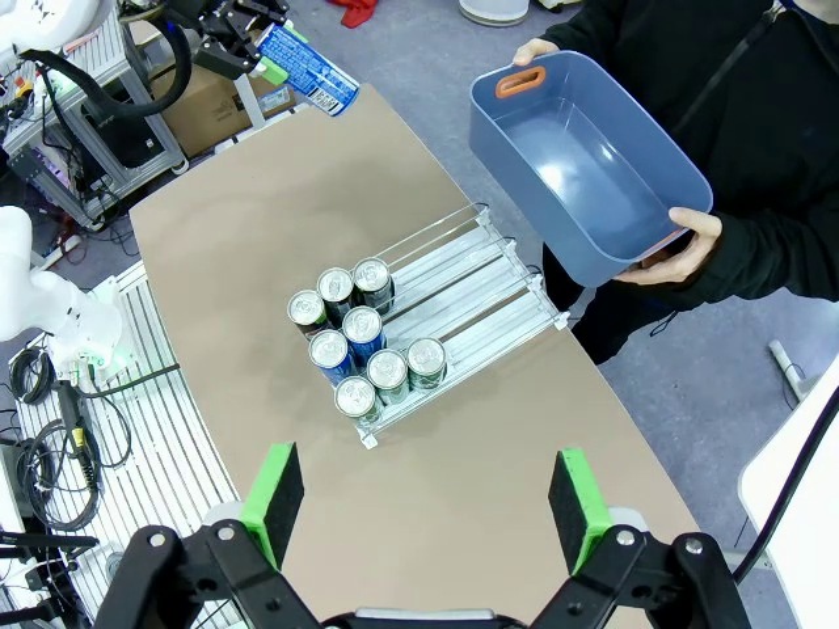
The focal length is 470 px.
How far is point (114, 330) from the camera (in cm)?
87.7
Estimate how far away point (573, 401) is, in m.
0.713
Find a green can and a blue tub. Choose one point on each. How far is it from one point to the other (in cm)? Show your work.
Green can: pixel (426, 353), depth ≈ 60.0 cm
Blue tub: pixel (593, 171), depth ≈ 58.4 cm
Difference in the image plane ≈ 33.3 cm
Depth difference = 60.0 - 58.4 = 1.6 cm
Total distance = √(difference in the image plane² + depth difference²) = √(33.3² + 1.6²) = 33.3 cm
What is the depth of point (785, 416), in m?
1.570
